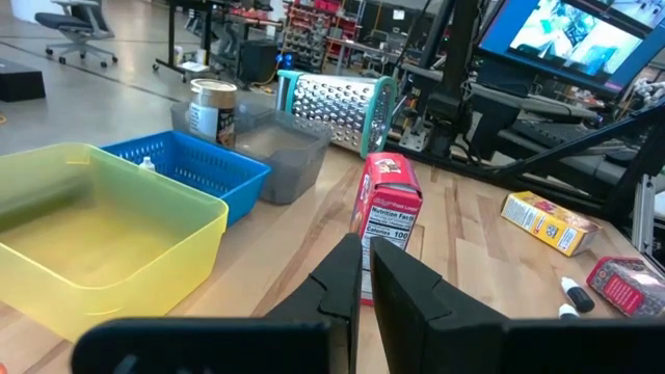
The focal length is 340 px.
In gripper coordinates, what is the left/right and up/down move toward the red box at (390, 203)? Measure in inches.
1.3 inches right and 1.8 inches down
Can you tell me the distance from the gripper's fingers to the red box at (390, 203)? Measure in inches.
about 6.5 inches
